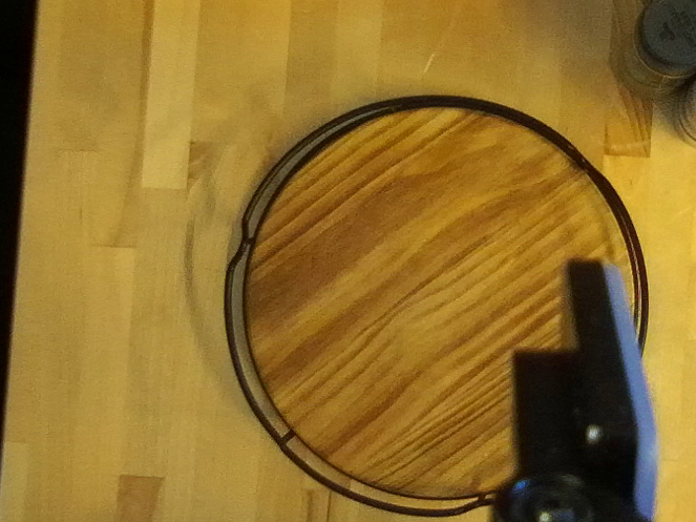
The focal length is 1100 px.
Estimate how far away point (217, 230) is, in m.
0.675
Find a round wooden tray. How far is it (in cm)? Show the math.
Location: (427, 210)
Endpoints: (279, 444), (562, 137)
Apparent span = sqrt((562 - 279)**2 + (444 - 137)**2) = 418 px
Real span ~ 24.5 cm
Distance from the camera = focal length * real span / apparent span = 1100 * 24.5 / 418 = 64.5 cm
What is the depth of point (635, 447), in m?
0.110
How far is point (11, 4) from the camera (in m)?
0.950
